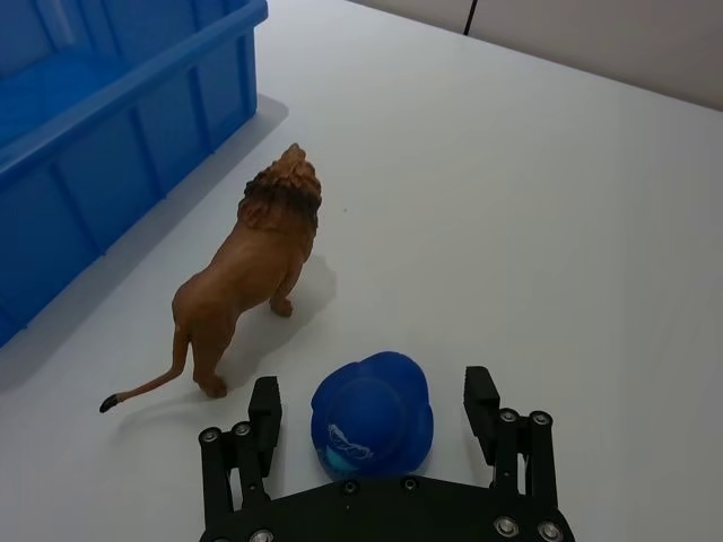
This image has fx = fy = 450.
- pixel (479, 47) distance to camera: 0.427 meters.
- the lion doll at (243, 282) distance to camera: 0.166 meters.
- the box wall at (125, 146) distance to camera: 0.206 meters.
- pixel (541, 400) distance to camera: 0.199 meters.
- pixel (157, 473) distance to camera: 0.164 meters.
